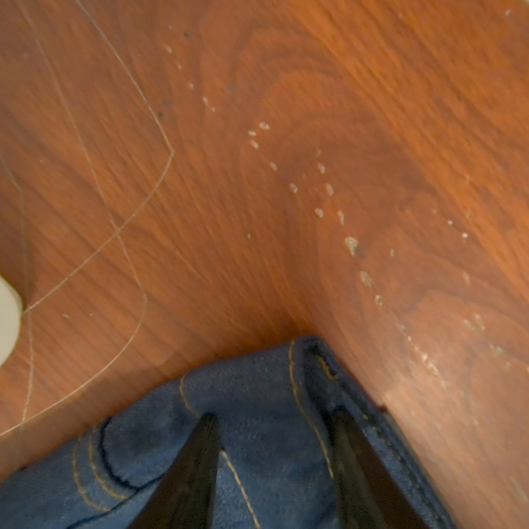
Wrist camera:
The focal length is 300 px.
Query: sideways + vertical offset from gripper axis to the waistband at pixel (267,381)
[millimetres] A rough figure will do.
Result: 2 to the left / 16 up
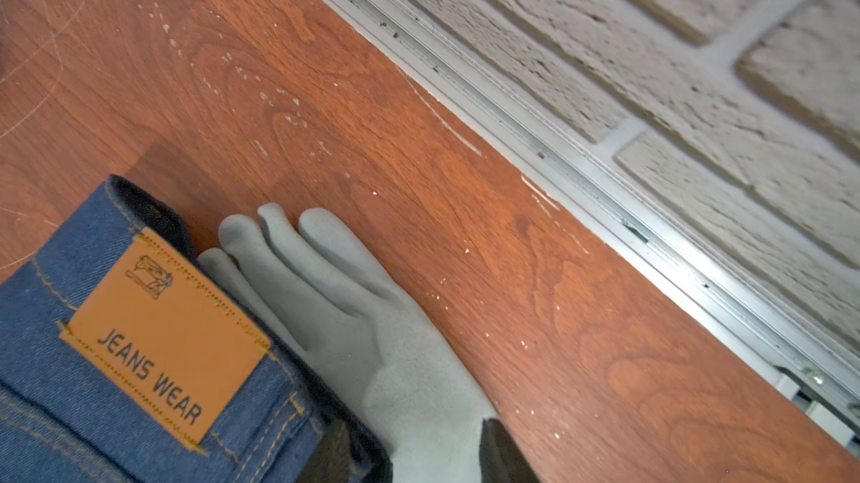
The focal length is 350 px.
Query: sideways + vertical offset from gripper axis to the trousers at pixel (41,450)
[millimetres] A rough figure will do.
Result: 159 to the left / 55 down
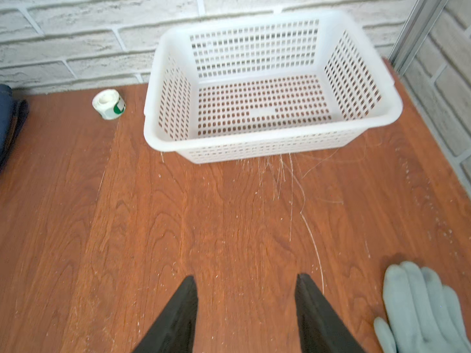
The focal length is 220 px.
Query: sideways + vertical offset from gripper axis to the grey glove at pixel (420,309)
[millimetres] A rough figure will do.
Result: 205 to the right / 171 down
